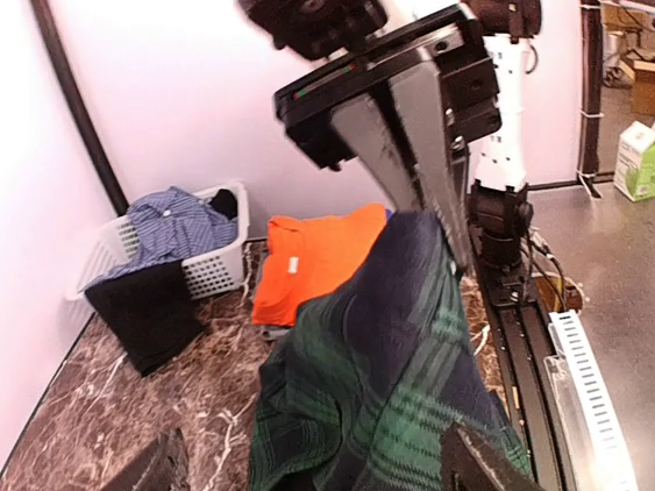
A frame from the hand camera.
Find the depth of the spot at (169, 146).

Depth: 77.5cm.

Could you estimate how far the spot at (52, 15) is from the camera?

Looks like 59.8cm.

distance camera the spot at (517, 90)

It's 41.7cm away.

Distance from camera: which is greater, the spot at (23, 210) or the spot at (165, 219)?

The spot at (165, 219) is deeper.

which is deeper the spot at (47, 265) or the spot at (305, 216)

It would be the spot at (305, 216).

Could you work out the distance between the spot at (165, 219) and the spot at (169, 146)?

I get 15.7cm.

Checking: how far is the spot at (305, 216) from the spot at (47, 265)?

Close to 53.9cm.

